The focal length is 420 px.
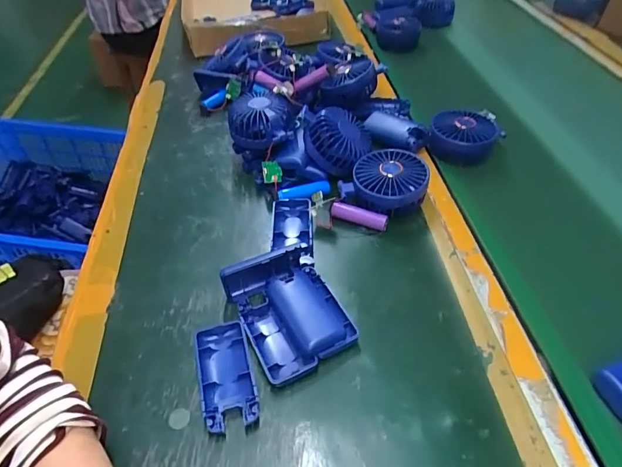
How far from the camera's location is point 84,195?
1.377 metres

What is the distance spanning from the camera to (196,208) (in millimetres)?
531

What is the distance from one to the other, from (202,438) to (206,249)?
0.685ft

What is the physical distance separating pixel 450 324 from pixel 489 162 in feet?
0.948

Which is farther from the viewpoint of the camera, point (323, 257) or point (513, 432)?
point (323, 257)

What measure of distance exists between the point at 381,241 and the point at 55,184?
4.358 feet

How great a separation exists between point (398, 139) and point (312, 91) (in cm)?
17.0

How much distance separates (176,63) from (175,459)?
29.75 inches

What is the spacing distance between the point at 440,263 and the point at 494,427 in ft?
0.543

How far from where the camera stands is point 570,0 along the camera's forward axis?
3.201 ft

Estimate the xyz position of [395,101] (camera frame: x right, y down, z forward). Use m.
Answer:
(0.131, -0.204, 0.652)

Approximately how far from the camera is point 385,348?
386 mm

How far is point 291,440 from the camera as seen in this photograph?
12.85 inches

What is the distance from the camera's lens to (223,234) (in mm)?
495

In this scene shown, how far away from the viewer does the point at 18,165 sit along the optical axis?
1440 mm

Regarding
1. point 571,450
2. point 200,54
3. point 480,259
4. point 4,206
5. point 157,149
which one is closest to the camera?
point 571,450

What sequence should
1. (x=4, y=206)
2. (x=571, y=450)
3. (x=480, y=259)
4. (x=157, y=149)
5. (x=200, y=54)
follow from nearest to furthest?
(x=571, y=450), (x=480, y=259), (x=157, y=149), (x=200, y=54), (x=4, y=206)

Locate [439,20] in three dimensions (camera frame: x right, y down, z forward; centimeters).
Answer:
(28.4, -47.2, 93.6)

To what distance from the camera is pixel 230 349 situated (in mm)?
385

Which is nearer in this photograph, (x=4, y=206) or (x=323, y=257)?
(x=323, y=257)

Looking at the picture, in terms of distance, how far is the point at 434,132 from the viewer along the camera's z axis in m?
0.565

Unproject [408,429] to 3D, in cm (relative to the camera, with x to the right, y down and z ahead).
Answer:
(7.7, 15.4, 33.2)

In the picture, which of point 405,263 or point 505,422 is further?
point 405,263
